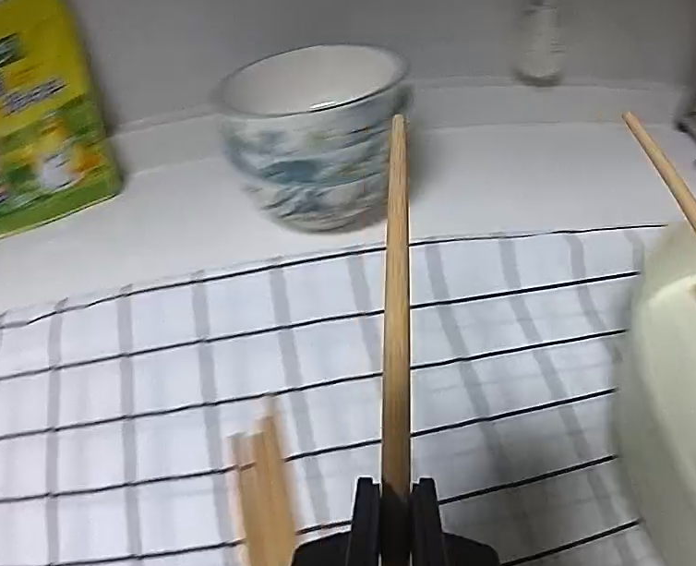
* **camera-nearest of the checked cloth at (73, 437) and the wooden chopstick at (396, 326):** the wooden chopstick
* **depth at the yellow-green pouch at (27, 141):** 15 inches
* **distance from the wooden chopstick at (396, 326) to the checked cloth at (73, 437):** 9 inches
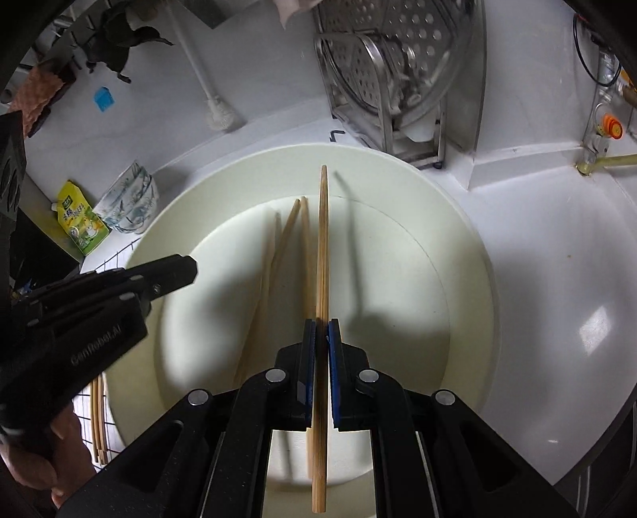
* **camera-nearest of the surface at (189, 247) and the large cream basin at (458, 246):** the large cream basin at (458, 246)
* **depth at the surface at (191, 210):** 9 inches
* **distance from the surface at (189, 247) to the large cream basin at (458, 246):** 10 inches
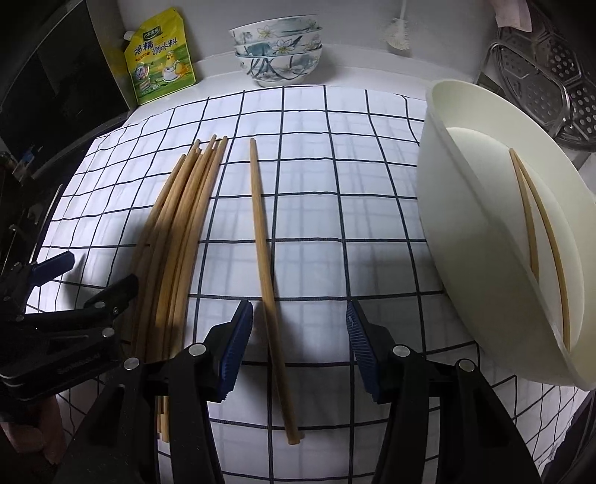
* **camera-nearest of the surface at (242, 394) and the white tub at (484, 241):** the white tub at (484, 241)
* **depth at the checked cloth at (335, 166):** 7 inches
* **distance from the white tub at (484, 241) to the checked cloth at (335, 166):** 5 inches
